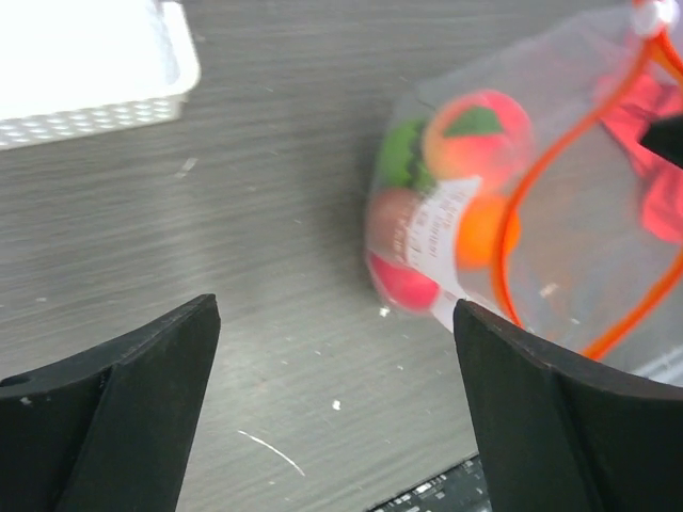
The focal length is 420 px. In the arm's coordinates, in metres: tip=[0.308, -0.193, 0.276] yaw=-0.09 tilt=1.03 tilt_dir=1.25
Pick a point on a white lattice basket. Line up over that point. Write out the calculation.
White lattice basket: at (75, 109)
Where the gripper would land: (235, 302)
Error right in the picture ≈ -0.124 m
Error up in the picture ≈ 0.129 m
Picture right, in the arm's axes = (cos(yaw), sin(yaw)) = (cos(-0.09), sin(-0.09)) = (0.996, -0.090)
Picture up, in the arm's axes = (-sin(yaw), cos(yaw)) = (0.090, 0.996)
Move = error right * picture right + error up * picture up = -0.124 * (0.996, -0.090) + 0.129 * (0.090, 0.996) = (-0.112, 0.140) m
Target = tip + move = (0.308, -0.193) + (-0.112, 0.140) = (0.196, -0.053) m
Distance to move = sqrt((-0.112)^2 + 0.140^2) = 0.179 m
Already lined up (within 0.02 m)? 0.179 >= 0.02, so no
